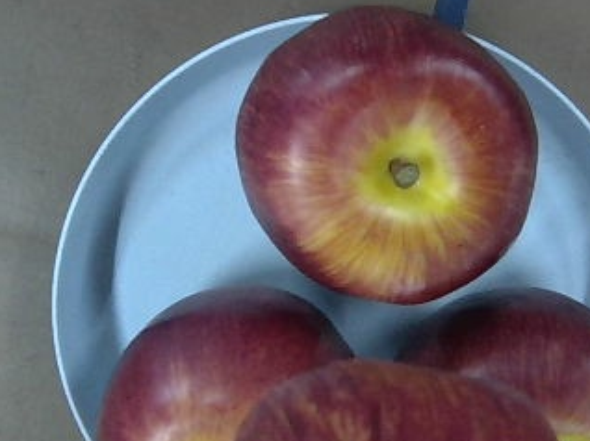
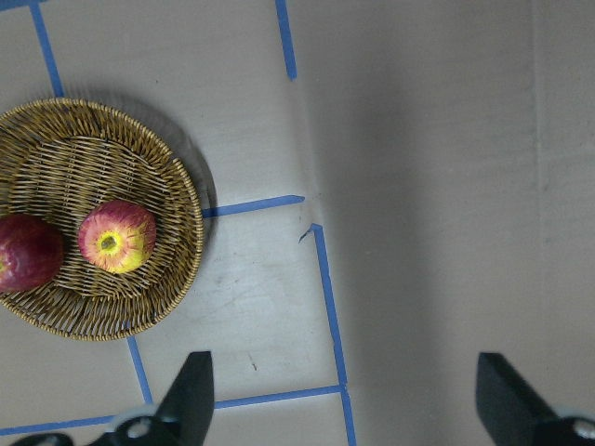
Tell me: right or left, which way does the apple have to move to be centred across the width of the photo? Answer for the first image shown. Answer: left
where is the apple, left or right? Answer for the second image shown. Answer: left
